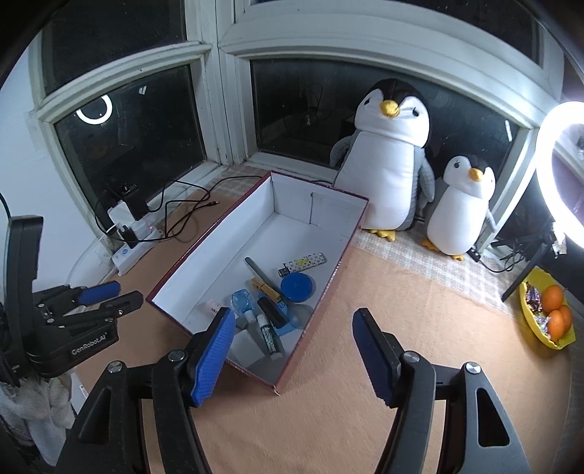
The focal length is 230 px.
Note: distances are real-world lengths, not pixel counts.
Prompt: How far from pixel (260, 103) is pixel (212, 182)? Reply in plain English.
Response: From pixel (212, 182) to pixel (260, 103) it is 0.254 m.

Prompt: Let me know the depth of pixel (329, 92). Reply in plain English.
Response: Seen from the camera, pixel (329, 92) lies at a depth of 0.397 m.

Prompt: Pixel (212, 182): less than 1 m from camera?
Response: yes

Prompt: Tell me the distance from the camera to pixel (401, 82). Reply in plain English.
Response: Looking through the camera, pixel (401, 82) is about 0.256 m away.

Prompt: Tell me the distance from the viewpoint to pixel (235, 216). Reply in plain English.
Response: Pixel (235, 216) has a depth from the camera of 0.342 m.

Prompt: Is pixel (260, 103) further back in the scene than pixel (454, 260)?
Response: yes

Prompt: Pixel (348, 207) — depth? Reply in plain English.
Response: Along the camera's viewing axis, pixel (348, 207) is 0.369 m out.

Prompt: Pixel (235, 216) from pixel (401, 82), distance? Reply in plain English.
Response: The distance of pixel (235, 216) from pixel (401, 82) is about 0.359 m.

